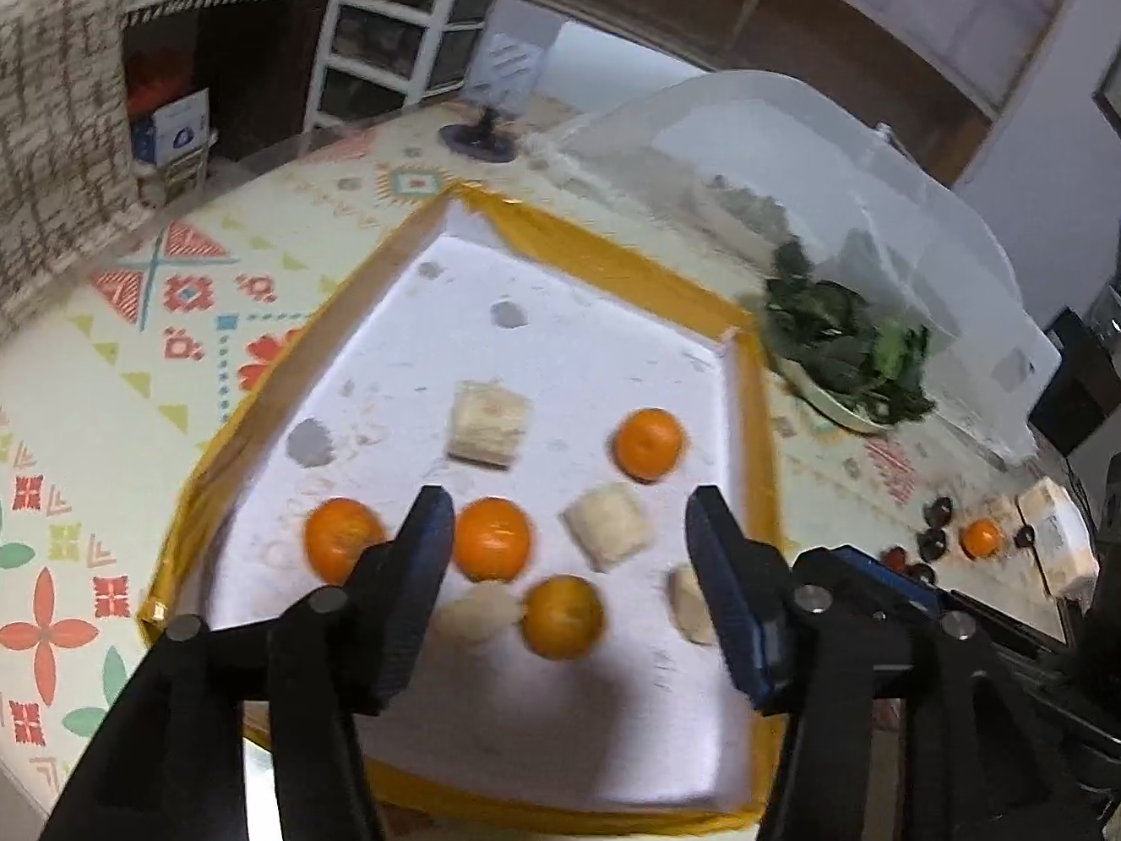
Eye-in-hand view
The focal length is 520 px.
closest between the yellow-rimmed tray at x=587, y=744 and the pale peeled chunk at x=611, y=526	The yellow-rimmed tray
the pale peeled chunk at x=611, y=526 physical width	0.03 m
